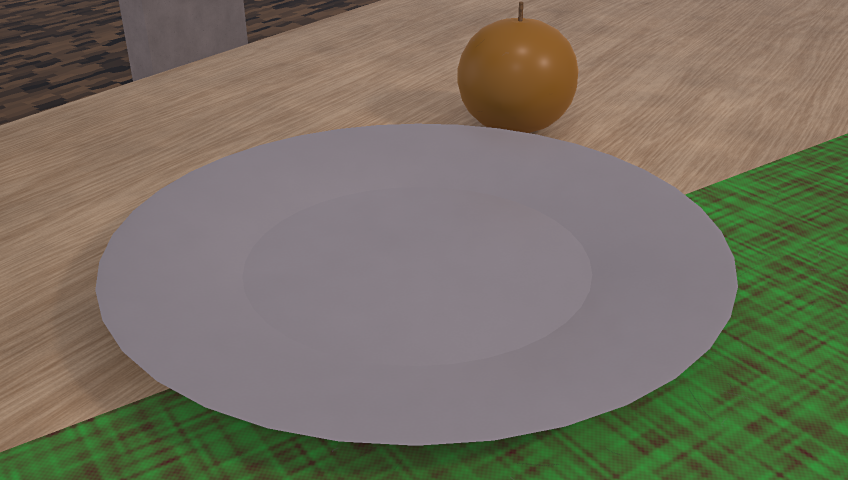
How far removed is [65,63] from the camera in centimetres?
285.4

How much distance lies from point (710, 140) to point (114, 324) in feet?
1.107

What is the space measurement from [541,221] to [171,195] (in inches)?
6.54

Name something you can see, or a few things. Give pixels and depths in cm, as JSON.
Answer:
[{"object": "plate", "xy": [416, 284], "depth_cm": 32.7}]

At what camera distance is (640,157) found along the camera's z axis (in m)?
0.449

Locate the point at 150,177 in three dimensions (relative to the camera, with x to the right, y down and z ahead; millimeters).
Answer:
(-141, -32, 428)

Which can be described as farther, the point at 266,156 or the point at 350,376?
the point at 266,156

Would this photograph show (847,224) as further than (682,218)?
Yes

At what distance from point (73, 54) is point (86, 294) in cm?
292.5

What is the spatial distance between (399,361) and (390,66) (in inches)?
13.87

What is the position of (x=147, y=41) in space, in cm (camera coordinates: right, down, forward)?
(-64.1, -46.0, 192.4)

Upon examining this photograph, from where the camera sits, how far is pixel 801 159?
44.4cm

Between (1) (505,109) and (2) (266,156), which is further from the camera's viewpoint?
(1) (505,109)

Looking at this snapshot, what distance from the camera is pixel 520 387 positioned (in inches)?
10.19

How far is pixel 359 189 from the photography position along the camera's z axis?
40.2 cm

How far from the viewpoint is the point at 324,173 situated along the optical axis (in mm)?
407

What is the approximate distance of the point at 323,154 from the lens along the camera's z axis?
41.9cm

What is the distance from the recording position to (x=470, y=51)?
456 mm
